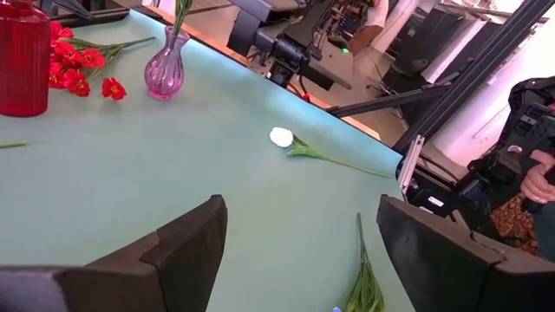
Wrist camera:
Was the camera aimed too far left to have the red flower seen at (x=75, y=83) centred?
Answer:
no
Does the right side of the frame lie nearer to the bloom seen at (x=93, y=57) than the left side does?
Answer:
no
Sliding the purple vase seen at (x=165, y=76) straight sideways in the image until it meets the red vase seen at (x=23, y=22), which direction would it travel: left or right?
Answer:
left
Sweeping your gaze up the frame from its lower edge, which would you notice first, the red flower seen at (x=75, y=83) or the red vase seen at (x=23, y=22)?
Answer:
the red flower
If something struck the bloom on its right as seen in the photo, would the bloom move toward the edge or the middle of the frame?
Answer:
the edge
